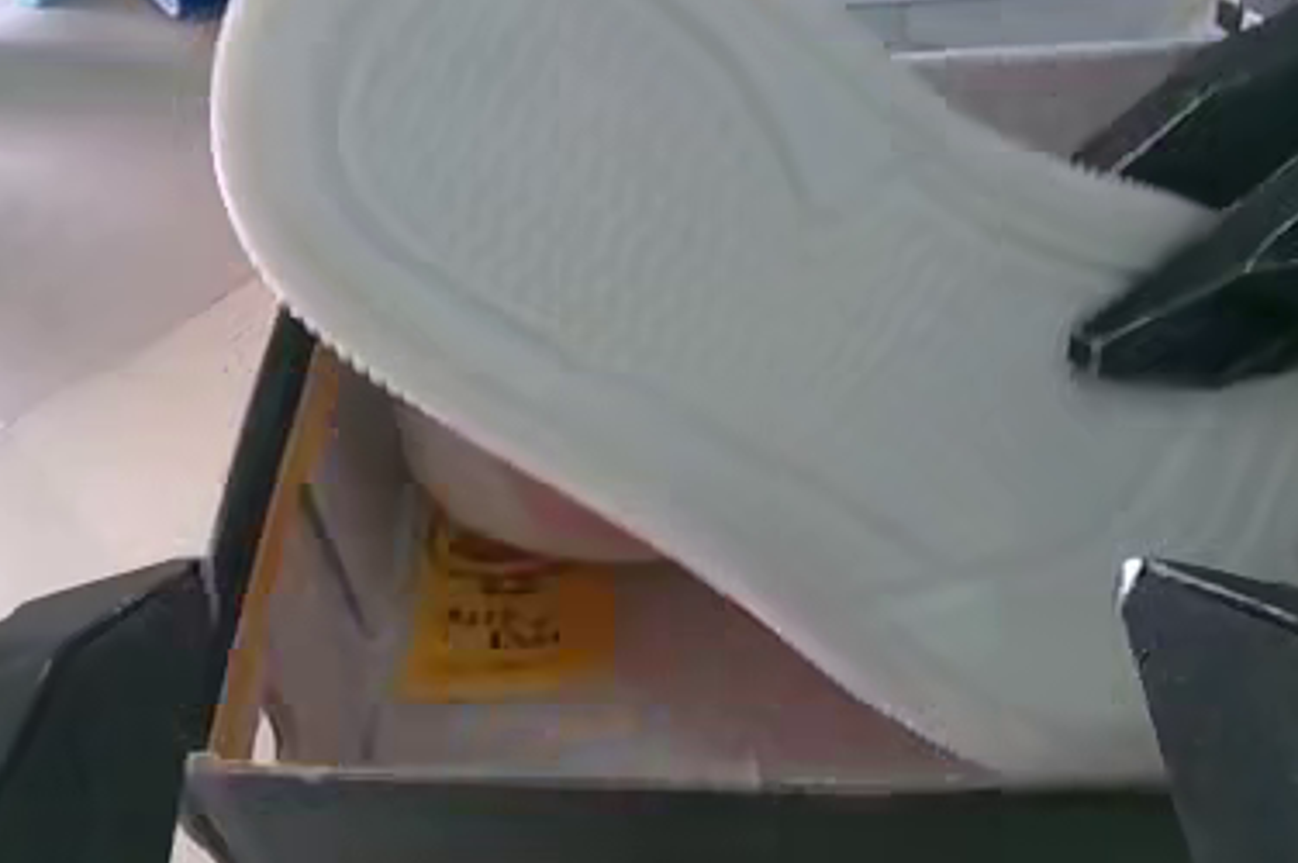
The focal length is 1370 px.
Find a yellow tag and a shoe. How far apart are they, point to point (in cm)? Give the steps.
Yellow tag: at (509, 623), depth ≈ 24.5 cm
Shoe: at (602, 191), depth ≈ 15.0 cm
Gap in the image plane ≈ 5.5 cm
Depth gap = 24.5 − 15.0 = 9.5 cm
Total distance = √(gap in the image plane² + depth gap²) = √(5.5² + 9.5²) = 11.0 cm
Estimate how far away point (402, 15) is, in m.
0.14
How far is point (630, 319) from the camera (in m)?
0.15
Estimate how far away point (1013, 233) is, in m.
0.16
